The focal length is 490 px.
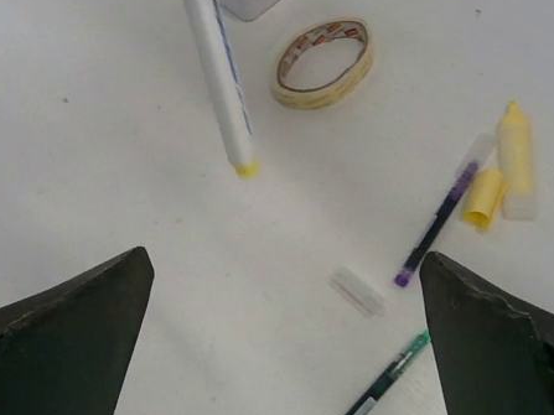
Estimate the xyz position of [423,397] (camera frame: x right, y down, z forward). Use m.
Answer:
(0.094, 0.122, 0.305)

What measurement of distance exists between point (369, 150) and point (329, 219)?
0.229 feet

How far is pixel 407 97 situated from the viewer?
1.351 ft

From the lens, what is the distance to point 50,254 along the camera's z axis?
16.46 inches

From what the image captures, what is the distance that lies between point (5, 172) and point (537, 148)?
1.547 feet

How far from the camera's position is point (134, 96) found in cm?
48.2

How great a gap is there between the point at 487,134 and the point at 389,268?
0.447 ft

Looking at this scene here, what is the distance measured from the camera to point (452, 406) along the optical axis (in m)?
0.117

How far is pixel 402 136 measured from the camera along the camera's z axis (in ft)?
1.296

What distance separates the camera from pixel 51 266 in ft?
1.351

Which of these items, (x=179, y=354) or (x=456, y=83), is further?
(x=456, y=83)

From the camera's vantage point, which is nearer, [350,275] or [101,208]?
[350,275]

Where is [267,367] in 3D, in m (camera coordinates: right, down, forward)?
(-0.007, 0.110, 0.335)

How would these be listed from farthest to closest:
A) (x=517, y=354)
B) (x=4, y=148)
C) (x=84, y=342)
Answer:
(x=4, y=148)
(x=84, y=342)
(x=517, y=354)

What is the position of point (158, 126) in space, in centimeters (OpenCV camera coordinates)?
(-11.0, -7.5, 45.7)

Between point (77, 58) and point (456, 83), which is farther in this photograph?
point (77, 58)

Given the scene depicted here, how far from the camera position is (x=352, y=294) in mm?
345

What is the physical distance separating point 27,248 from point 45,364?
375mm

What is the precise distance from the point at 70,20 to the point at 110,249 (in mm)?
305

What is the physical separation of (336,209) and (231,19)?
25.0cm

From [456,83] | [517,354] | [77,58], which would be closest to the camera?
[517,354]

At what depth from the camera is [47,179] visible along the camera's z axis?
457 mm

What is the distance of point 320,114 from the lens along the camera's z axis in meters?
0.423
